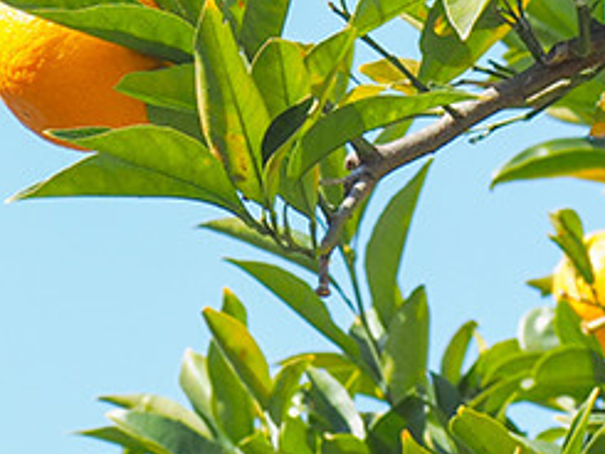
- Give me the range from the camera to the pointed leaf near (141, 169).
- 80.6 centimetres
